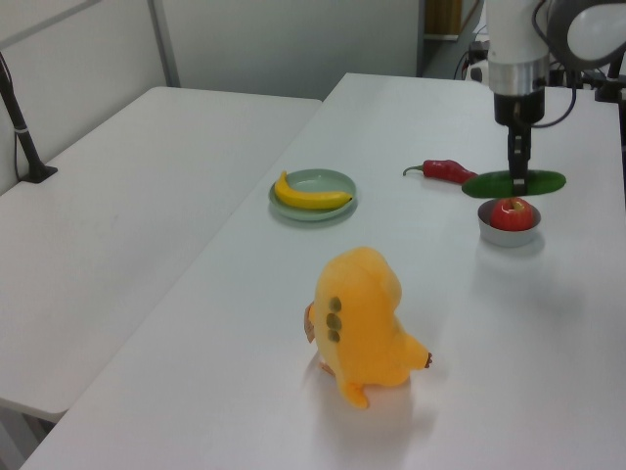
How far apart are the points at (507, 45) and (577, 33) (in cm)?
12.9
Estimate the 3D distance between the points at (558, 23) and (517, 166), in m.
0.241
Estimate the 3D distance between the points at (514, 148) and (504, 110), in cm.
6.1
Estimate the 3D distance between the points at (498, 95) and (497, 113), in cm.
2.7
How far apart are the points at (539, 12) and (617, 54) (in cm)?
12.8
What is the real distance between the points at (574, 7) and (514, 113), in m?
0.197
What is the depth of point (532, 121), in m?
0.917
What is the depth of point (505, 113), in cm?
92.0
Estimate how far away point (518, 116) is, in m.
0.912
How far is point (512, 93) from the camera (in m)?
0.890
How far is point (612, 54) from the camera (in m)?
0.753
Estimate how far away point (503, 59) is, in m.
0.870
